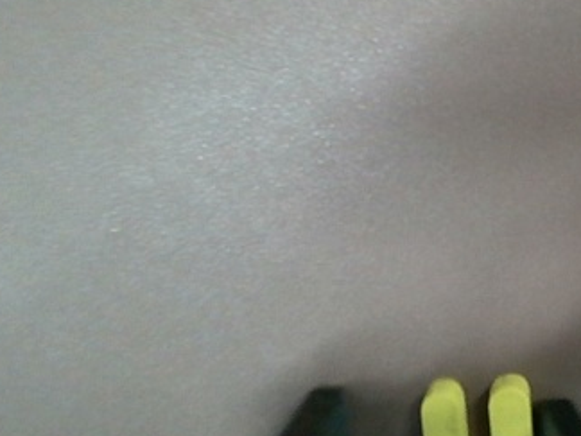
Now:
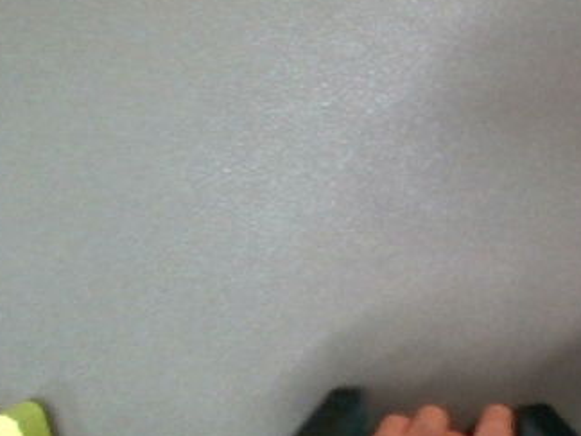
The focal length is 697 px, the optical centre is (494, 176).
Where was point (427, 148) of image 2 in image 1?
[211, 282]
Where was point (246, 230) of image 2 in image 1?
[32, 339]
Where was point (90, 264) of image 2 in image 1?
out of view
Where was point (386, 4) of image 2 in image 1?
[181, 145]
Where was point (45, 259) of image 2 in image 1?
out of view
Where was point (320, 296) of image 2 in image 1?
[99, 408]
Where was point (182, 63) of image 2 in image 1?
out of view
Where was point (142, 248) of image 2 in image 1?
out of view
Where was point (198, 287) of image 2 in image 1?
out of view
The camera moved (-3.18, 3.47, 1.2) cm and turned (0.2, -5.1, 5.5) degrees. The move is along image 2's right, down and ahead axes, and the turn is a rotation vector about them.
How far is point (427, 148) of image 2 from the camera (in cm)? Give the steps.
Same point in image 1: (211, 282)
Lens distortion: small
Without the rotation = (211, 282) rotated by (-0.2, 5.1, -5.5) degrees = (292, 304)
Disparity in y = 304 - 148 = 156 px
Pixels from centre = 304 - 176 = 128 px
Depth = (focal length * move down - pixels from centre * move ahead) / disparity = (697 * 3.47 - 128 * 1.2) / 156 = (2418.59 - 153.6) / 156 = 2264.99 / 156 = 14.5 cm
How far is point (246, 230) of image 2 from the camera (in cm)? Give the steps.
Same point in image 1: (32, 339)
Lens distortion: too large to triangulate
Estimated depth: about 15.2 cm
